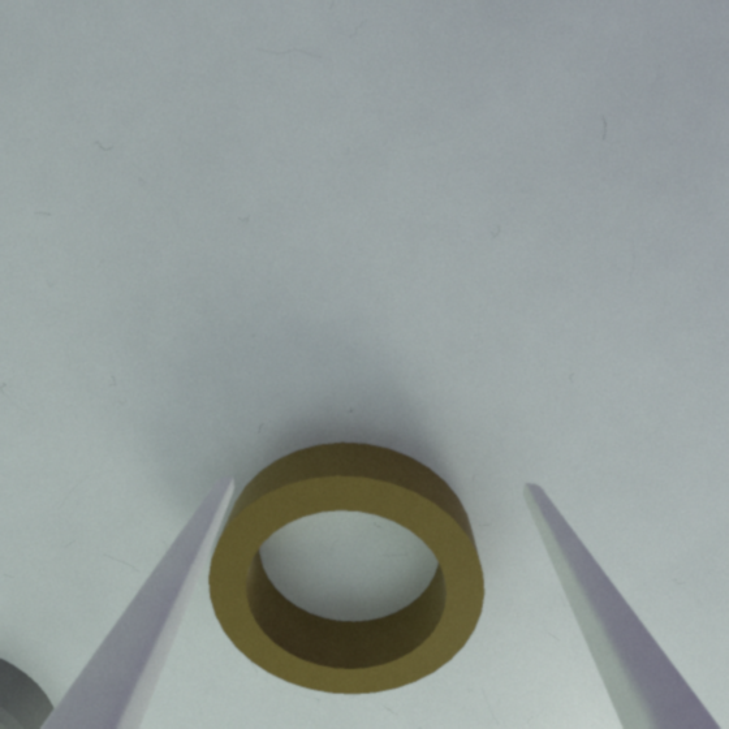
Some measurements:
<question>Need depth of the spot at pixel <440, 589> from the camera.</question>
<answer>8.3 inches</answer>
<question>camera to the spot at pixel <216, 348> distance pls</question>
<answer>7.5 inches</answer>
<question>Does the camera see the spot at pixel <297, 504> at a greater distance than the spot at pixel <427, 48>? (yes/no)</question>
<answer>Yes</answer>
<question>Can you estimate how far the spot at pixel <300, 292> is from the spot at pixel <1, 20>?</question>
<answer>4.7 inches</answer>
